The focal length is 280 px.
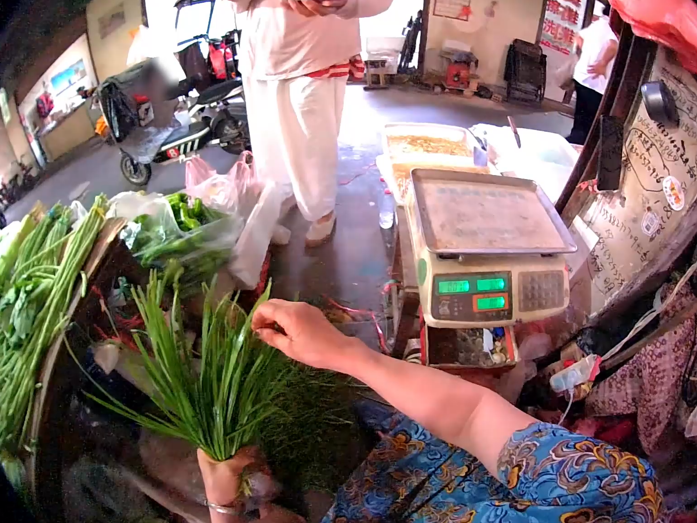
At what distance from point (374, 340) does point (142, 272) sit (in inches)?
29.21

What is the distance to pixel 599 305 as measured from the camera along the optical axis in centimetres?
44.7

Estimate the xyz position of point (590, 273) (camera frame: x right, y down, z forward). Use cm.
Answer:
(58.1, 3.2, 48.5)

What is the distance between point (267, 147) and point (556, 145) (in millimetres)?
1047

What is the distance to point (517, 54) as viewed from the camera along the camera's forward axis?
2.05 m

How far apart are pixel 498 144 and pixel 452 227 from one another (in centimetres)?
64.5

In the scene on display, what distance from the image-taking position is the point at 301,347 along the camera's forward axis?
1.075 feet

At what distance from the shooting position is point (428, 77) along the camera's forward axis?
7.779 feet

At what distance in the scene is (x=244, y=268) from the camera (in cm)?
90.6

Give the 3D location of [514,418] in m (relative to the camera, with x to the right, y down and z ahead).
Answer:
(0.197, 0.193, 0.255)

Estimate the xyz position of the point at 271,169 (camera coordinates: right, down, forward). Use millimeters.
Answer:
(-338, -395, 1132)

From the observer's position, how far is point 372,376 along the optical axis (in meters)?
0.32

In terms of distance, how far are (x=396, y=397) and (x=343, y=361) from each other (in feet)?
0.27

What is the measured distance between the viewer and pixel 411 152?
90.2 centimetres

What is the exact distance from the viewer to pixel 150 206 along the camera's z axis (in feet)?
2.03

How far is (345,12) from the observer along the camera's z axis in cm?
38.4

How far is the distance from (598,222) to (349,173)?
4.410 feet
